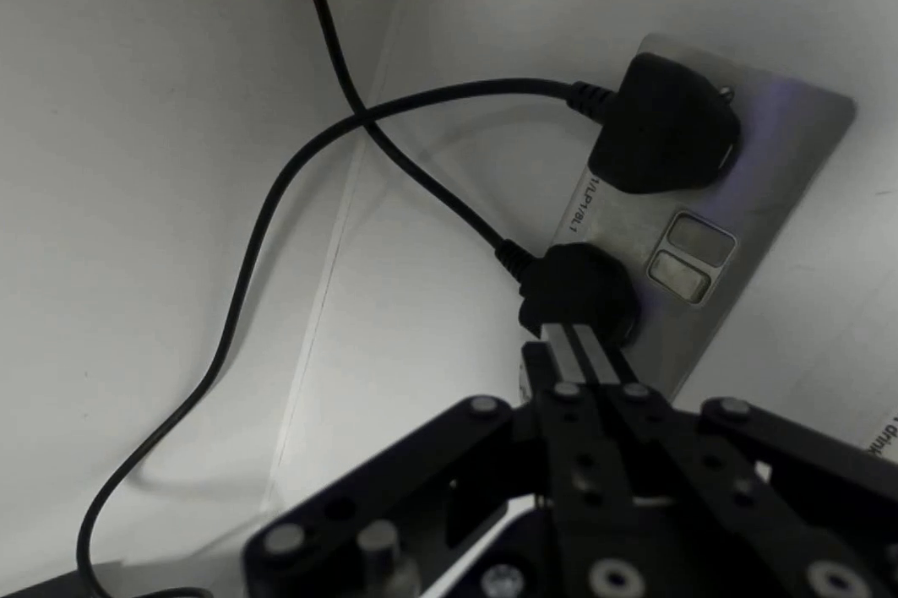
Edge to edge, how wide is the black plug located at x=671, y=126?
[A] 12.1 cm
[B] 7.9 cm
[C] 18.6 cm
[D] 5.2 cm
D
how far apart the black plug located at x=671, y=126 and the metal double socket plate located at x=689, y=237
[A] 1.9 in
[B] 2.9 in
A
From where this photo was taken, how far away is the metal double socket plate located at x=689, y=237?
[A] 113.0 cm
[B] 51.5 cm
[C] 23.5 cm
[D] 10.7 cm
C
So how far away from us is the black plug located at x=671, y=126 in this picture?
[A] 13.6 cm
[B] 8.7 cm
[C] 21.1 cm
C
